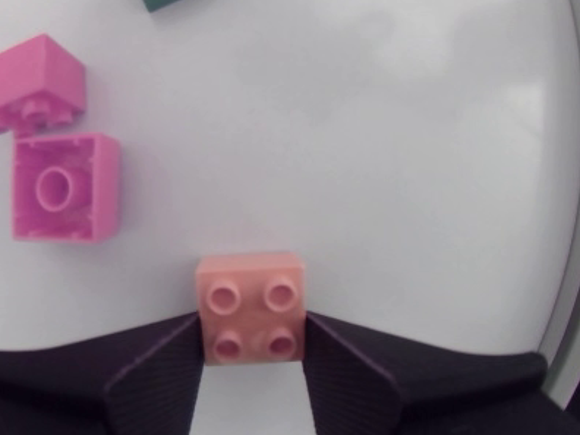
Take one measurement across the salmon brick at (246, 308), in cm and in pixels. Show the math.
True size ≈ 2.9 cm
Edges: (197, 310), (303, 306)
Size in the image = √((303 - 197)² + (310 - 306)²) = 106 px
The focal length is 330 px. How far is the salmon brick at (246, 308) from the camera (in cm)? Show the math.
Distance = focal length · true size / size in the image = 330 · 2.9 / 106 = 9.0 cm
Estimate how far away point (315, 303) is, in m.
0.116
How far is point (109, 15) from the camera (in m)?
0.098
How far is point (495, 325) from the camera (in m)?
0.125
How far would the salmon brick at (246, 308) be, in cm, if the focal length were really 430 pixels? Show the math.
Distance = focal length · true size / size in the image = 430 · 2.9 / 106 = 11.8 cm
